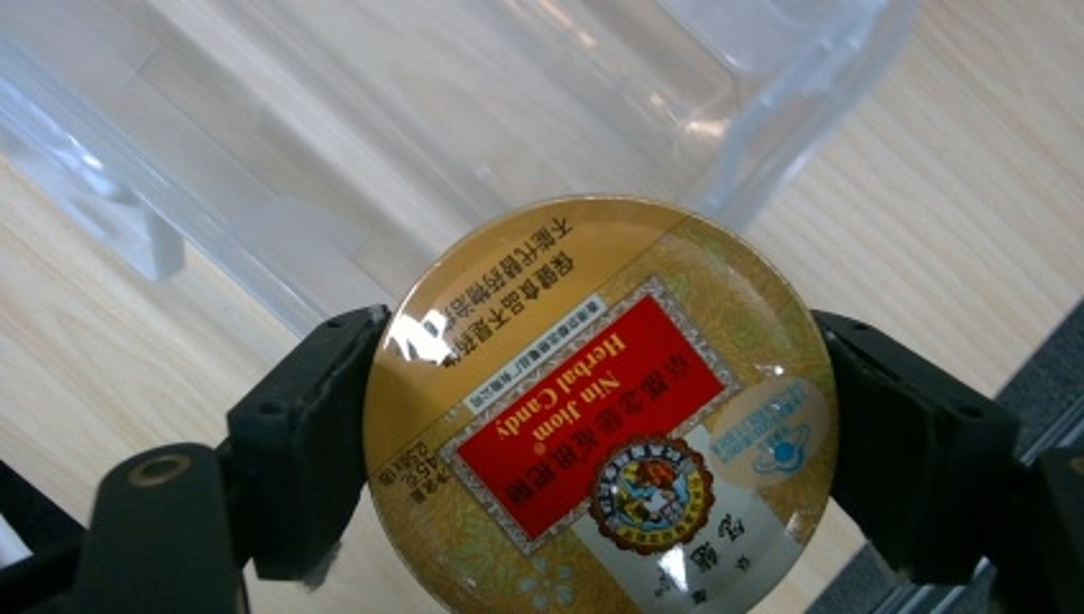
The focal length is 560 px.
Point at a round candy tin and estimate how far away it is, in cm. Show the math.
Pixel: (599, 402)
Endpoints: (366, 405), (834, 405)
Apparent size = 834 - 366 = 468 px
Physical size: about 5.9 cm
Distance from the camera = focal length * physical size / apparent size = 560 * 5.9 / 468 = 7.1 cm
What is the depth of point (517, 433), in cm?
6.9
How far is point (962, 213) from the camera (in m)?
0.252
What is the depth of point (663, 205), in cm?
6.9
